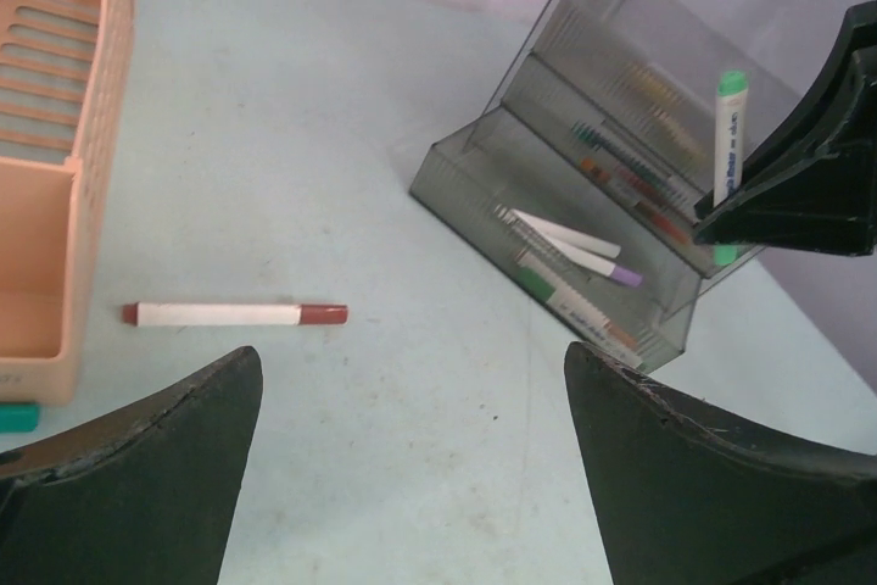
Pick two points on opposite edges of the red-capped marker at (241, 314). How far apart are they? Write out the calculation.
True span ≈ 12.2 cm
Edges: (122, 314), (347, 314)
Span in the image = 347 − 122 = 225 px
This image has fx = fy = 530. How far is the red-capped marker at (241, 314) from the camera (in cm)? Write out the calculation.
Depth = focal length × true span ÷ span in the image = 530 × 12.2 ÷ 225 = 28.7 cm
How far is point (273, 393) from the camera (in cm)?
28.5
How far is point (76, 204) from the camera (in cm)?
20.6
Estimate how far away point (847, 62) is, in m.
0.227
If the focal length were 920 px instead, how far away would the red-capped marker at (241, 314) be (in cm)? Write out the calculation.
Depth = focal length × true span ÷ span in the image = 920 × 12.2 ÷ 225 = 49.9 cm
